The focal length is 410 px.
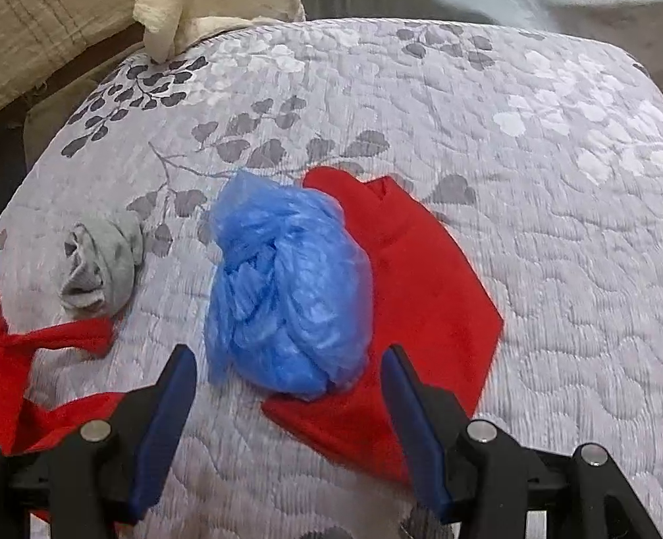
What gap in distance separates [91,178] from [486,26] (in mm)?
368

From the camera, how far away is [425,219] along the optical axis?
0.188 meters

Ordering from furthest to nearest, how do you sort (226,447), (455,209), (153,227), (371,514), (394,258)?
(153,227) > (455,209) > (394,258) > (226,447) > (371,514)

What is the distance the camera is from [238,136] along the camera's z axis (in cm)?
26.5

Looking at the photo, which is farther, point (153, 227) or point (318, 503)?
point (153, 227)

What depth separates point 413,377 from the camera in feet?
0.338

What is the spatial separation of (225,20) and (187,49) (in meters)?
0.054

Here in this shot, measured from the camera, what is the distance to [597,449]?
70 mm

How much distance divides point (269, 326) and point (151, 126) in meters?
0.241

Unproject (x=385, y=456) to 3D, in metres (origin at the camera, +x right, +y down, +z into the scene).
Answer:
(0.022, 0.071, 0.141)

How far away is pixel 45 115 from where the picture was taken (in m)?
1.380

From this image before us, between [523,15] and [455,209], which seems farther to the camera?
[523,15]

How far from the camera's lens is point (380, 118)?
255 millimetres

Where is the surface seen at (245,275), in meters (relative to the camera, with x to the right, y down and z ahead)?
(-0.032, 0.002, 0.148)

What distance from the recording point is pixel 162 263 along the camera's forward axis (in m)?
0.214

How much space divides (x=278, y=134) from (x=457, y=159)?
11.8cm

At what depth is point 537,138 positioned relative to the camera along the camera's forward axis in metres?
0.228
